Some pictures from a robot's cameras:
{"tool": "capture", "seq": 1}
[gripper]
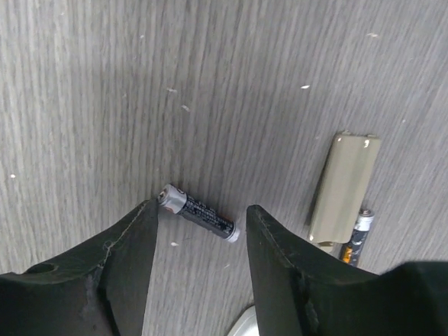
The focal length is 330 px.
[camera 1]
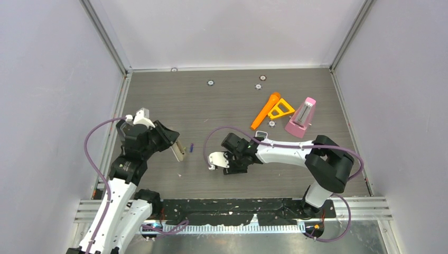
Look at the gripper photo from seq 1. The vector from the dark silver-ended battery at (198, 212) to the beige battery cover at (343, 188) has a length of 70 mm.
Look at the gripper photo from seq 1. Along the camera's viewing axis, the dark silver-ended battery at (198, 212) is 148 mm out.
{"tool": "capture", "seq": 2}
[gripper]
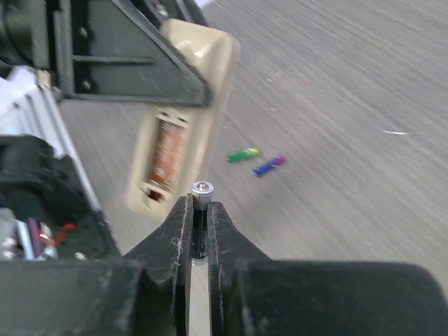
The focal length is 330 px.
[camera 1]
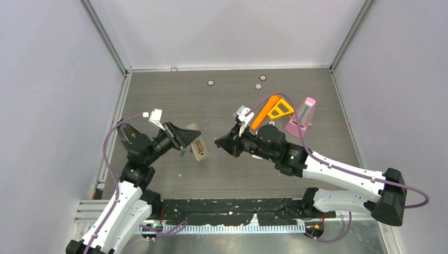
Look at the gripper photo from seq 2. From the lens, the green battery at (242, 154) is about 449 mm away.
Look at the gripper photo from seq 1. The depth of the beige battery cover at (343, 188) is 160 mm.
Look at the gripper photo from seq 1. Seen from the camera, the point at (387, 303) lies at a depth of 41 mm.
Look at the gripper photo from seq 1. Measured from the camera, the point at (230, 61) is 127 mm away.
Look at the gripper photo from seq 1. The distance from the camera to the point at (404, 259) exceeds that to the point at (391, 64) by 64 mm.
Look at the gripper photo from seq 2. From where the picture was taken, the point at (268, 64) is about 525 mm away.
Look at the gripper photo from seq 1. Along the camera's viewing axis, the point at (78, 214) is 144 mm out.
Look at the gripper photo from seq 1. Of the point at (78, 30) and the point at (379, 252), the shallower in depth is the point at (78, 30).
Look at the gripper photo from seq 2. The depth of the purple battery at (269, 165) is 431 mm.
